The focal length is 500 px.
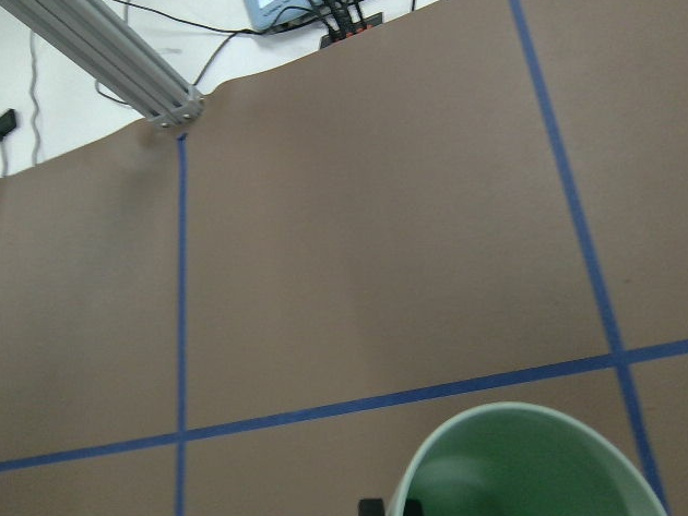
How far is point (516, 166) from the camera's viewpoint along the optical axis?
17.97 inches

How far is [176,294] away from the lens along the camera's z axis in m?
0.506

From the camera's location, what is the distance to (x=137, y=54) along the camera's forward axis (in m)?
0.528

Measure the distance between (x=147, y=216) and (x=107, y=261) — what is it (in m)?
0.064

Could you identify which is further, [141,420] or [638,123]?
[141,420]

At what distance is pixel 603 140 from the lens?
443mm

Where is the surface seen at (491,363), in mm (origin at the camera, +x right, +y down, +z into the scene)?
(119, 85, 406)

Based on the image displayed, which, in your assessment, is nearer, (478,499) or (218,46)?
(478,499)

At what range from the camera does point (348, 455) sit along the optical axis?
41.1 cm

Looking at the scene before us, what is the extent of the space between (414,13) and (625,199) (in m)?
0.296

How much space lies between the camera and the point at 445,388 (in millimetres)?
409

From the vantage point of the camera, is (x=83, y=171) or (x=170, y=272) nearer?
(x=170, y=272)

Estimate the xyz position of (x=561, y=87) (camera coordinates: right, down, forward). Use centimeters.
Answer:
(20.4, -16.0, 47.0)

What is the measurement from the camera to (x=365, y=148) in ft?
1.657

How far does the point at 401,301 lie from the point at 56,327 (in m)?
0.366

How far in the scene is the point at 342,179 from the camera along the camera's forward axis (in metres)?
0.500

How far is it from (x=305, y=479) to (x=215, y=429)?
0.094 m

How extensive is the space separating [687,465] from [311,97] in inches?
18.26

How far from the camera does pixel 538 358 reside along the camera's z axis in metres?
0.398

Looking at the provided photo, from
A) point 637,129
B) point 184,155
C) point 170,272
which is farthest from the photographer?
point 184,155

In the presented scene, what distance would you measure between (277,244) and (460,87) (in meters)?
0.239

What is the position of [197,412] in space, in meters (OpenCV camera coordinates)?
(-0.133, 0.141, 0.458)

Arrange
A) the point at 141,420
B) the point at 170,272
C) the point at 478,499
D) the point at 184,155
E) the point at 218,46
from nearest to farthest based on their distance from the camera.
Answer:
the point at 478,499, the point at 141,420, the point at 170,272, the point at 184,155, the point at 218,46
